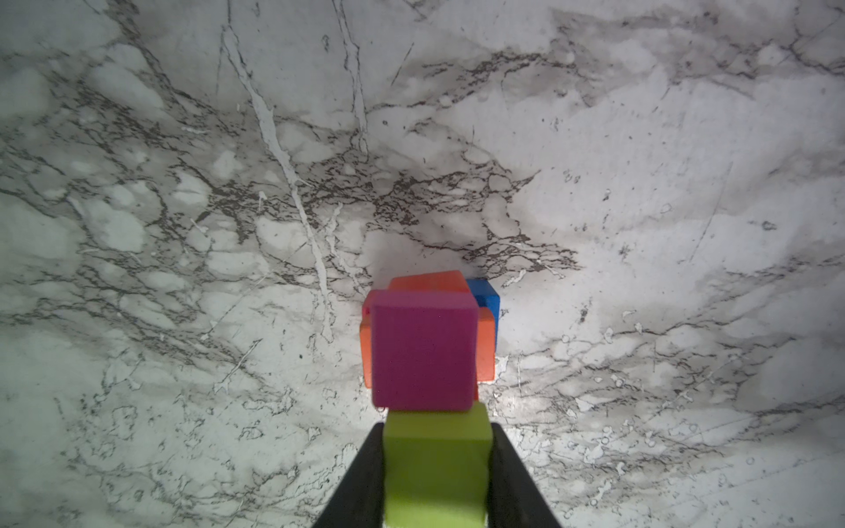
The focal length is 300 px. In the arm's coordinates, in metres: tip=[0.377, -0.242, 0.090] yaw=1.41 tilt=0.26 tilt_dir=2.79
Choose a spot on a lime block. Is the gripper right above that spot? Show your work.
Lime block: at (437, 471)
Where the gripper would land: (432, 442)
Offset right in the picture: about 0.000 m
Offset up in the picture: about 0.005 m (as if seen from straight overhead; perspective puts the point's pixel below the landing spot)
Picture right, in the arm's axes = (cos(yaw), sin(yaw)) = (cos(1.41), sin(1.41)) = (0.160, 0.987)
Picture up, in the arm's axes = (-sin(yaw), cos(yaw)) = (-0.987, 0.160)
Move = offset right * picture right + offset up * picture up = 0.000 * (0.160, 0.987) + 0.005 * (-0.987, 0.160) = (-0.005, 0.001) m
Goal = tip + move = (0.377, -0.242) + (-0.005, 0.001) = (0.372, -0.241) m
Length of the move = sqrt((-0.005)^2 + 0.001^2) = 0.005 m
Lined up (within 0.02 m)? 0.005 < 0.02, so yes
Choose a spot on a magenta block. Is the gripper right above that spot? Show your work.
Magenta block: at (423, 352)
Where the gripper would land: (432, 442)
Offset right in the picture: about -0.003 m
Offset up in the picture: about 0.032 m
Picture right, in the arm's axes = (cos(yaw), sin(yaw)) = (cos(1.41), sin(1.41)) = (0.160, 0.987)
Picture up, in the arm's axes = (-sin(yaw), cos(yaw)) = (-0.987, 0.160)
Move = offset right * picture right + offset up * picture up = -0.003 * (0.160, 0.987) + 0.032 * (-0.987, 0.160) = (-0.032, 0.002) m
Goal = tip + move = (0.377, -0.242) + (-0.032, 0.002) = (0.345, -0.240) m
Length of the move = sqrt((-0.032)^2 + 0.002^2) = 0.032 m
Lined up (within 0.02 m)? 0.032 >= 0.02, so no
